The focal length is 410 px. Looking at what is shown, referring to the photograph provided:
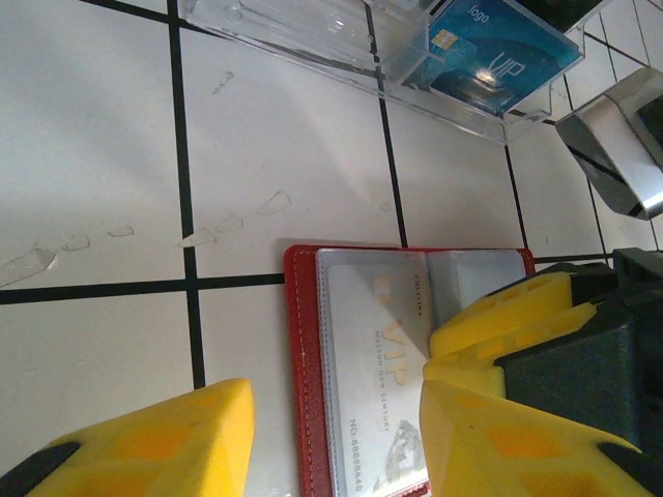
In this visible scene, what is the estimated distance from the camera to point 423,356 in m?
0.174

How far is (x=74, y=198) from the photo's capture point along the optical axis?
0.407 feet

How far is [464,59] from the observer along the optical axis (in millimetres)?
205

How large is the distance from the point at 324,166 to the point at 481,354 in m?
0.098

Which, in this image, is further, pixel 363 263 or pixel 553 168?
pixel 553 168

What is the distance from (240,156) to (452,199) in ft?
0.385

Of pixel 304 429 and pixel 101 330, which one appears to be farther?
pixel 304 429

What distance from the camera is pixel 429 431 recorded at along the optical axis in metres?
0.086

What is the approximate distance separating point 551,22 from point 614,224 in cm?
18.3

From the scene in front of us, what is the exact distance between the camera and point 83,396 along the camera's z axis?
11.6cm

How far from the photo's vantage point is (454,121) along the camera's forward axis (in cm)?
23.1

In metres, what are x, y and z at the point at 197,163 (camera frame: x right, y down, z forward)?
(-0.048, -0.032, 0.147)

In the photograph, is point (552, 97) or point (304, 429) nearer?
point (304, 429)

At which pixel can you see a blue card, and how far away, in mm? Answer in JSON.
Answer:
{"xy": [497, 56], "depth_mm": 205}

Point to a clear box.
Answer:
(300,26)

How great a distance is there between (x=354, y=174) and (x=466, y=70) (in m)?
0.088

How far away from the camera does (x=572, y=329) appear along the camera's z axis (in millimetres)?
121

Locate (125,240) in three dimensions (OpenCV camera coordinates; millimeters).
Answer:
(-65, -3, 130)

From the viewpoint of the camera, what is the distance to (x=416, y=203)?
0.668 ft
